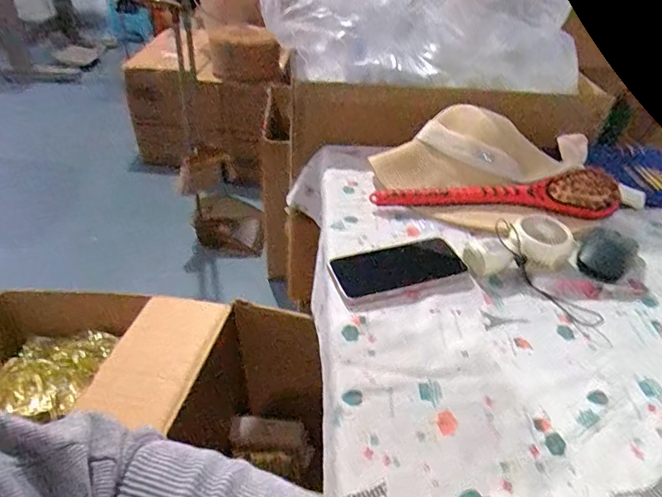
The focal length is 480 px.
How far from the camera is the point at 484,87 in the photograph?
827 millimetres

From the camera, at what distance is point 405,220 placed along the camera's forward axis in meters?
0.66

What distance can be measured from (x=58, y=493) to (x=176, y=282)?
5.468 feet

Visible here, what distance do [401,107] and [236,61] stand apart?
5.327 ft

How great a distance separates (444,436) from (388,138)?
1.930ft

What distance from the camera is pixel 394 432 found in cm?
40.5

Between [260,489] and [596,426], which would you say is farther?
[596,426]

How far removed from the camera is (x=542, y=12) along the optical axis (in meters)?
0.79

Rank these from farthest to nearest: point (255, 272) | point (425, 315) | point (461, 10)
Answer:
point (255, 272)
point (461, 10)
point (425, 315)

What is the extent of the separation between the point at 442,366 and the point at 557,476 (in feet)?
0.42

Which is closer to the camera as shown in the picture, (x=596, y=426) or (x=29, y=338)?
(x=596, y=426)

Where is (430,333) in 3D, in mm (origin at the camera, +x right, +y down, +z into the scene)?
(103, 88, 496)

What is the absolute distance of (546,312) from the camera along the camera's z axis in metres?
0.53

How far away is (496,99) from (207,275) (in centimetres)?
125.3

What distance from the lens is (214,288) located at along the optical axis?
178.9 cm

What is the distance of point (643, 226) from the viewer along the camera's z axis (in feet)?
2.20

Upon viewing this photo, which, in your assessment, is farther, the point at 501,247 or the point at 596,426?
the point at 501,247

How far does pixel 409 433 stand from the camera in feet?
1.33

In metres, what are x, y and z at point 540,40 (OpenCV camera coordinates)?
(0.350, -0.347, 0.802)

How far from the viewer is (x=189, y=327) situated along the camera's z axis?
2.929 ft

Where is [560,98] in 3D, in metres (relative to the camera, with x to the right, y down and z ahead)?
(0.410, -0.268, 0.856)

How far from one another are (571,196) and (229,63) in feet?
6.17

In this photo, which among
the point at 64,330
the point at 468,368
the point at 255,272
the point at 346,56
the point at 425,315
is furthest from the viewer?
the point at 255,272
